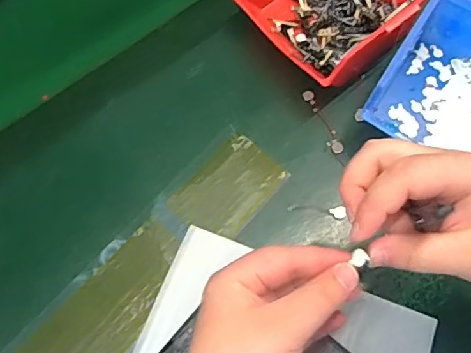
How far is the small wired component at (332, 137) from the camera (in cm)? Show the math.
Opposite edges: (305, 90), (341, 155)
Actual size ≈ 6.5 cm
Apparent size = sqrt((341 - 305)^2 + (155 - 90)^2) = 74 px
Focal length ≈ 500 px
Depth = focal length * actual size / apparent size = 500 * 6.5 / 74 = 43.9 cm
